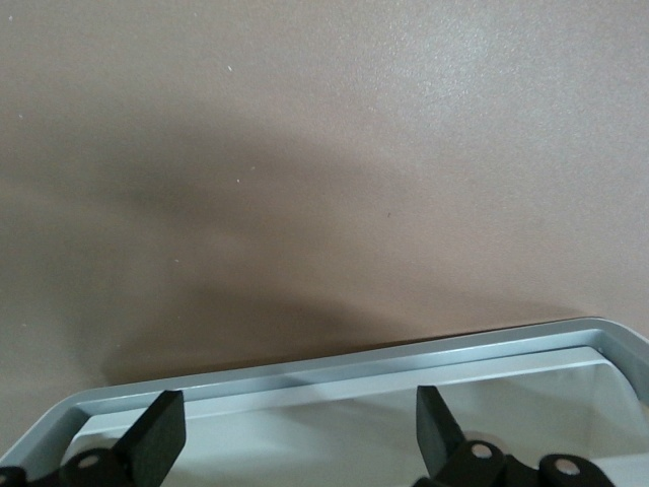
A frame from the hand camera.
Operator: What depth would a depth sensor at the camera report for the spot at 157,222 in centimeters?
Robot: 18.1 cm
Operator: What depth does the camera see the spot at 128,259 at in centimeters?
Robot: 18.7 cm
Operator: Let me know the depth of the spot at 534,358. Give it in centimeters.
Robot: 18.4 cm
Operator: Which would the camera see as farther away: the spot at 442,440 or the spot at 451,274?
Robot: The spot at 451,274
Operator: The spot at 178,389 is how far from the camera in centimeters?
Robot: 19.7 cm
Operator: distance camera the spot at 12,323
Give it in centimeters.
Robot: 20.0 cm
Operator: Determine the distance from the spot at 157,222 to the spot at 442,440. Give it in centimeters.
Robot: 14.7 cm
